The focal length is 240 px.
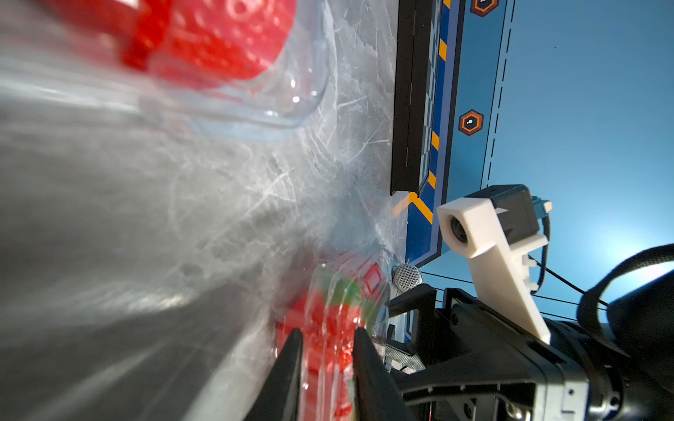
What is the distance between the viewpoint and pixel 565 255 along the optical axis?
483mm

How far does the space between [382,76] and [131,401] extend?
267 mm

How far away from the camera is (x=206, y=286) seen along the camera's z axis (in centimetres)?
7.7

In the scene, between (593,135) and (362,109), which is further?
(593,135)

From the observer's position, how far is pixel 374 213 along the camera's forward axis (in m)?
0.259

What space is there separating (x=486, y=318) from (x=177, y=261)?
0.647ft

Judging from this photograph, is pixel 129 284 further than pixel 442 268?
No

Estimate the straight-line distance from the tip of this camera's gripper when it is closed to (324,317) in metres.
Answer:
0.019

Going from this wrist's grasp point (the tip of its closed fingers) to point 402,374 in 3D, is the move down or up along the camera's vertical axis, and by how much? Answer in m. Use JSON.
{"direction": "down", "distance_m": 0.040}

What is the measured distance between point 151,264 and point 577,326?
0.273 meters

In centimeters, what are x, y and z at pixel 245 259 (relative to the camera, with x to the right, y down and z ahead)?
(-3.3, 1.9, 9.2)

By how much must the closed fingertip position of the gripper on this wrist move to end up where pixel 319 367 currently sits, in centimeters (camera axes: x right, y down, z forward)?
(-0.5, 1.7, 1.0)

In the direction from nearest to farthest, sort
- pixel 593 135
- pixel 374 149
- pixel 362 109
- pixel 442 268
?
pixel 362 109, pixel 374 149, pixel 593 135, pixel 442 268

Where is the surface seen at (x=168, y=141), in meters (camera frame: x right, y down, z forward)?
(-0.043, -0.016, 0.062)

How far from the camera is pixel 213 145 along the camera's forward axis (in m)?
0.074

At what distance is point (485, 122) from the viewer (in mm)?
473

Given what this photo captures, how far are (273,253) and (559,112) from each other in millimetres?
579

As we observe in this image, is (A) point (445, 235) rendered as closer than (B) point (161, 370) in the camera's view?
No

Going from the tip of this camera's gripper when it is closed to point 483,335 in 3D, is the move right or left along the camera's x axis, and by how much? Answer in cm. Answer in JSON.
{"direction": "right", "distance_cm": 10.4}

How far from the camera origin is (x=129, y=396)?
60 millimetres

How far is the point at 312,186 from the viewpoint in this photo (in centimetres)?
13.2

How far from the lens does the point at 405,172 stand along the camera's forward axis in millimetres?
310

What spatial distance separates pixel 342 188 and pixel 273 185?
0.248ft

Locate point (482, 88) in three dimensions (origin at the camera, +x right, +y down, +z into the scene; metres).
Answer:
(0.300, -0.218, 0.463)

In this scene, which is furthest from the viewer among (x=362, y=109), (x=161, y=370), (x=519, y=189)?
(x=362, y=109)

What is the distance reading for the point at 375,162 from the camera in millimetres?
243

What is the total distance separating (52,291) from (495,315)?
22.3 cm
